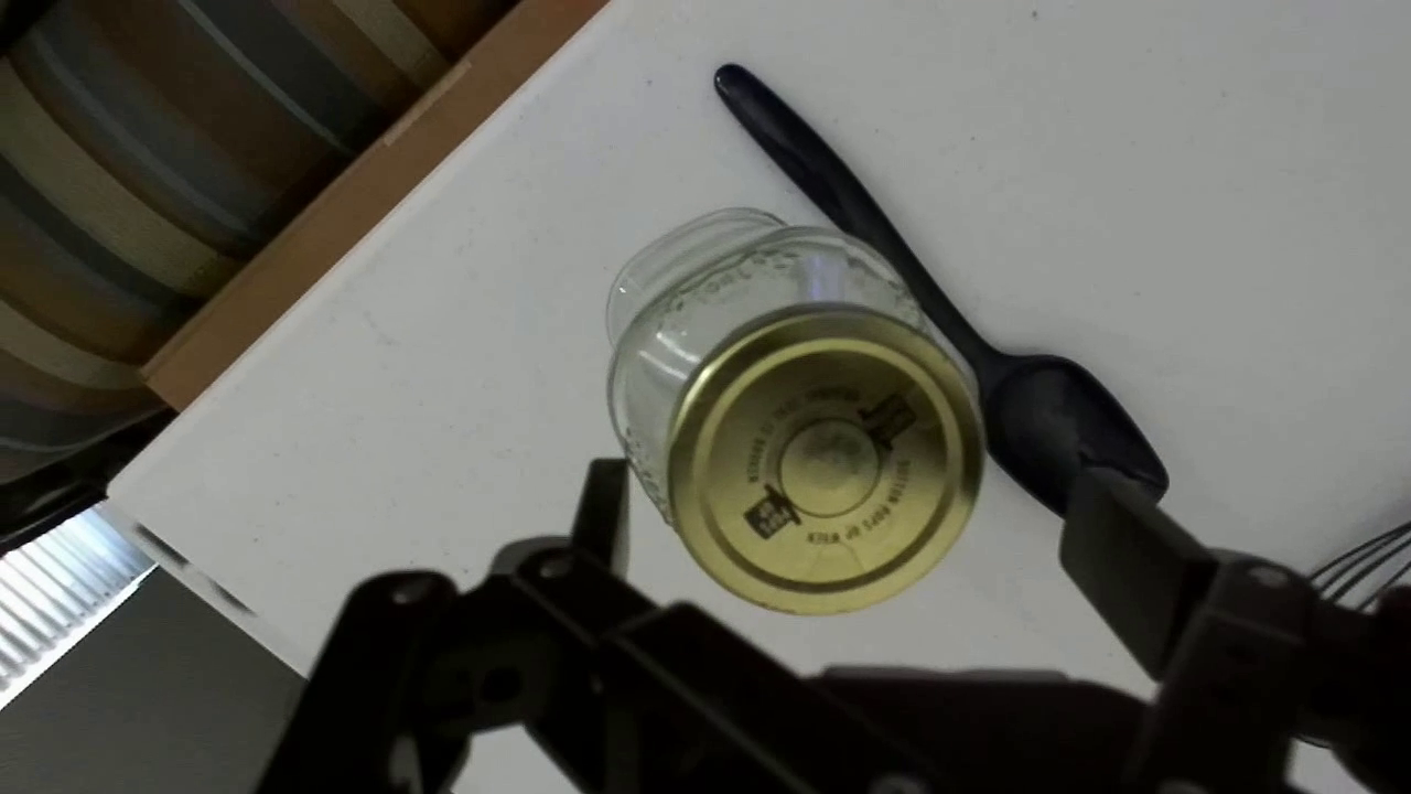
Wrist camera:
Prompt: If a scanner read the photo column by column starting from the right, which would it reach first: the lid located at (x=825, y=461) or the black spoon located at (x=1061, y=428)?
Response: the black spoon

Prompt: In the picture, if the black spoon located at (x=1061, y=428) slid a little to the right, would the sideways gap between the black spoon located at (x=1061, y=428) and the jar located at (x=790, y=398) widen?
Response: yes

